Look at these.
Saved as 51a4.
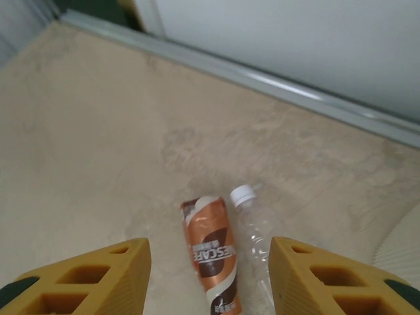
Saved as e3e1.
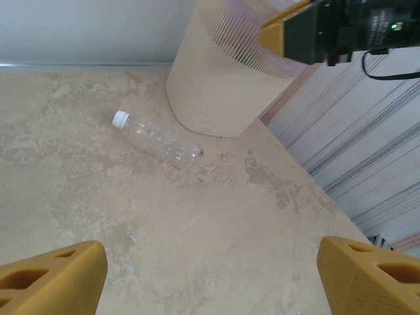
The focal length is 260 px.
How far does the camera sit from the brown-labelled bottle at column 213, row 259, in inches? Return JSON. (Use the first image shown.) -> {"value_in": 11.4}
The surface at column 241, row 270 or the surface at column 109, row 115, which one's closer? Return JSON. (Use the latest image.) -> {"value": "surface at column 241, row 270"}
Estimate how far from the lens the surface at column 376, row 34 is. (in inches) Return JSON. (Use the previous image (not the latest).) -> {"value_in": 14.5}
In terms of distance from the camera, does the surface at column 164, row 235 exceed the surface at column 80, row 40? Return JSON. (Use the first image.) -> {"value": false}
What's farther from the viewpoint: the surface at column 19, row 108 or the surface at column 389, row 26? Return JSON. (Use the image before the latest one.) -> {"value": "surface at column 19, row 108"}
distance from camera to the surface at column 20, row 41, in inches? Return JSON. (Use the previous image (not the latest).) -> {"value_in": 25.3}
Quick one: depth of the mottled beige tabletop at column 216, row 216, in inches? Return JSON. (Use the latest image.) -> {"value_in": 18.6}
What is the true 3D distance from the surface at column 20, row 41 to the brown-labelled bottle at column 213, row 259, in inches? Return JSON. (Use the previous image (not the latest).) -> {"value_in": 28.2}
